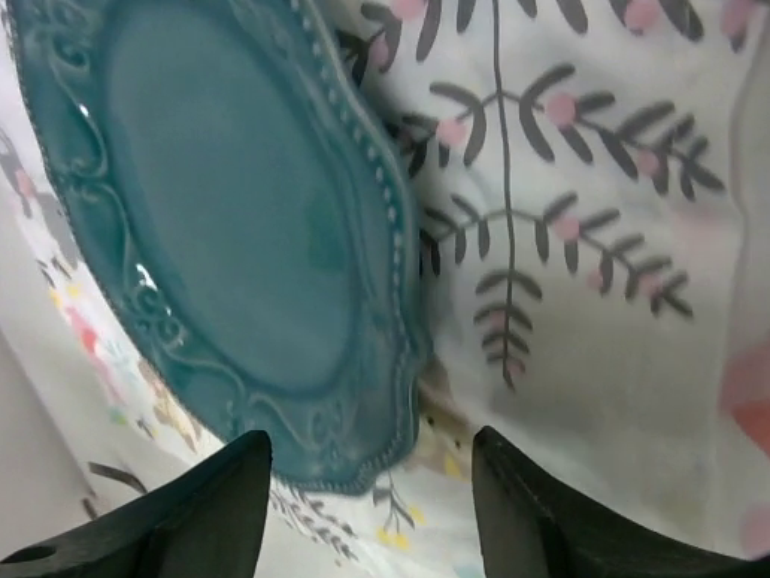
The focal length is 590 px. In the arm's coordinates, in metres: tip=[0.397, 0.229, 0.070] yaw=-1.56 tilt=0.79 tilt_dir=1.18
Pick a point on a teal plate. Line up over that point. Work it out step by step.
Teal plate: pixel (230, 185)
Where the gripper would land: (403, 415)
Gap right in the picture ≈ -0.082 m
Gap up in the picture ≈ 0.043 m
Picture right, in the arm's axes = (cos(yaw), sin(yaw)) = (cos(-1.56), sin(-1.56)) = (0.011, -1.000)
Picture up, in the arm's axes = (-sin(yaw), cos(yaw)) = (1.000, 0.011)
Move = gap right × picture right + gap up × picture up = -0.082 × (0.011, -1.000) + 0.043 × (1.000, 0.011) = (0.042, 0.082) m
New position = tip + move = (0.397, 0.229) + (0.042, 0.082) = (0.439, 0.311) m
Distance to move = √(0.042² + 0.082²) = 0.092 m
Lined up to begin with (within 0.02 m)? 0.092 ≥ 0.02, so no
